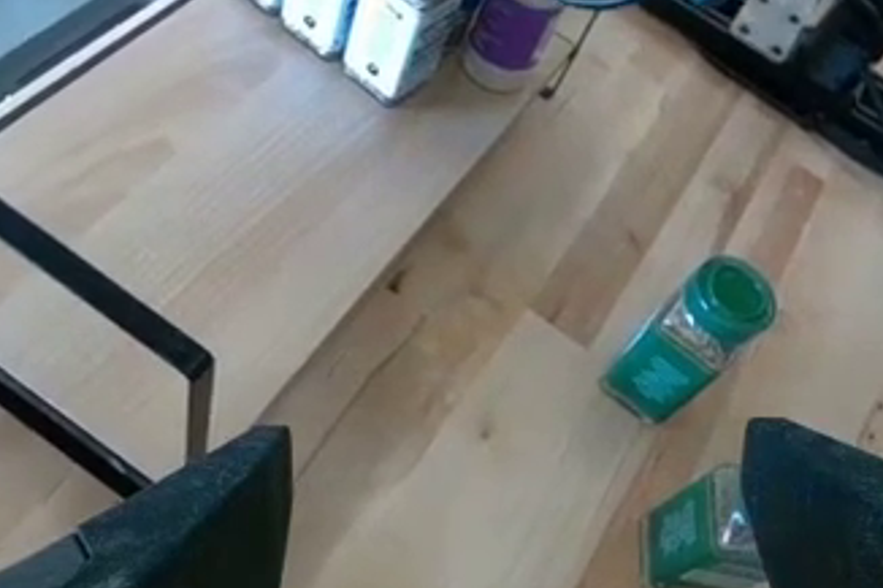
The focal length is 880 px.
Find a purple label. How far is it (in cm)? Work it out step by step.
Position in the image: (510, 31)
Edge pixels: (479, 19), (542, 44)
Span in the image = √((542 - 479)² + (44 - 19)²) = 68 px
Real span ≈ 4.0 cm
Depth = focal length · real span / span in the image = 880 · 4.0 / 68 = 51.8 cm
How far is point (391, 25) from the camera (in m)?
0.475
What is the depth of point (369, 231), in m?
0.471
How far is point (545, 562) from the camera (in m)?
0.449
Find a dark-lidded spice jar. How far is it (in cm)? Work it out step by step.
Position in the image: (721, 310)
Edge pixels: (659, 309), (724, 370)
Span in the image = √((724 - 659)² + (370 - 309)²) = 89 px
Real span ≈ 4.5 cm
Depth = focal length · real span / span in the image = 880 · 4.5 / 89 = 44.5 cm
